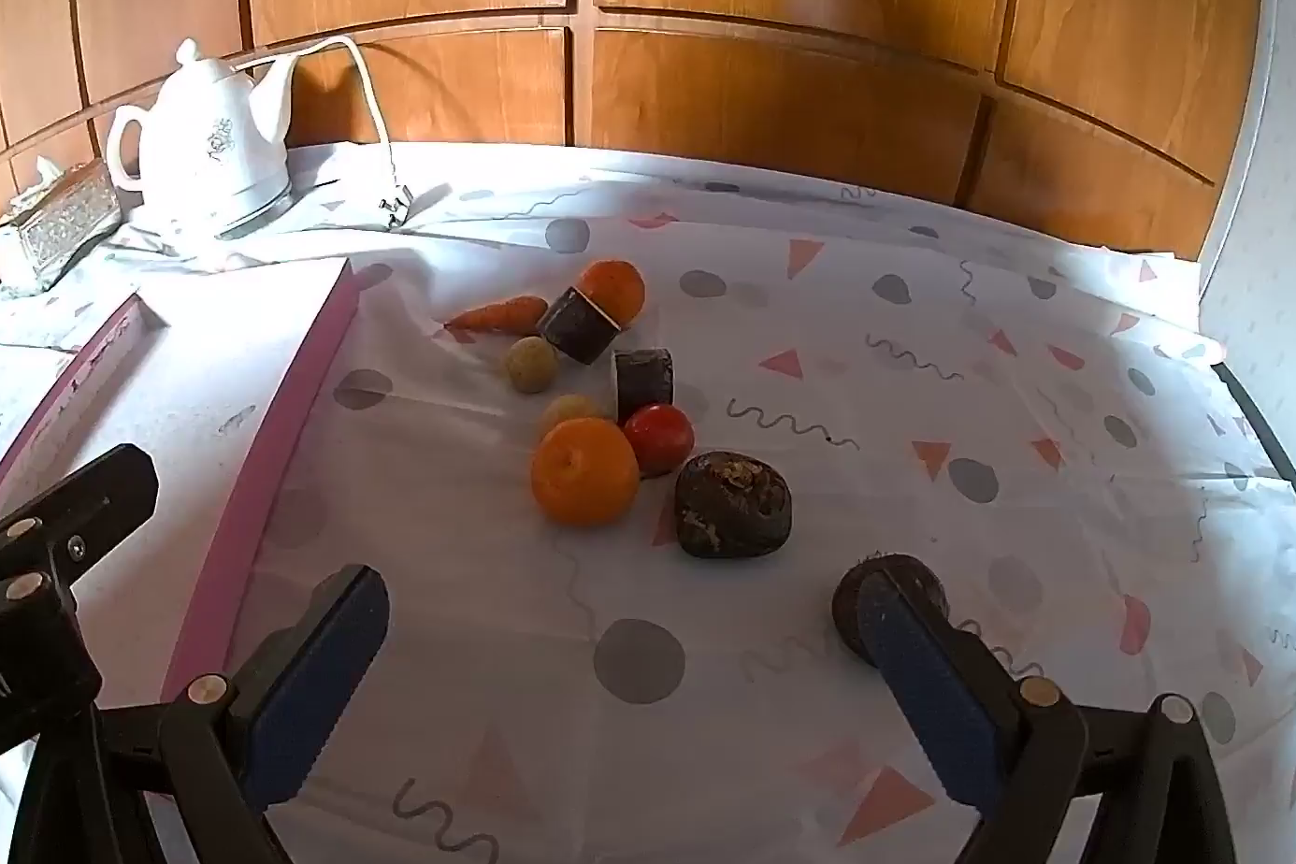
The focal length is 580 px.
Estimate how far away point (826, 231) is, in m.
0.438
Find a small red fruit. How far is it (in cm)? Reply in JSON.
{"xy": [658, 429], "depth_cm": 23.6}
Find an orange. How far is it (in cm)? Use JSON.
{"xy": [585, 471], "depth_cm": 20.4}
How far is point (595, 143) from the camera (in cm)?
50.6
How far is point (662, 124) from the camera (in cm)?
48.4
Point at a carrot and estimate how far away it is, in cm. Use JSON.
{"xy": [518, 315], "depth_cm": 30.7}
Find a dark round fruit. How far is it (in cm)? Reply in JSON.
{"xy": [730, 496], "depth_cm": 20.5}
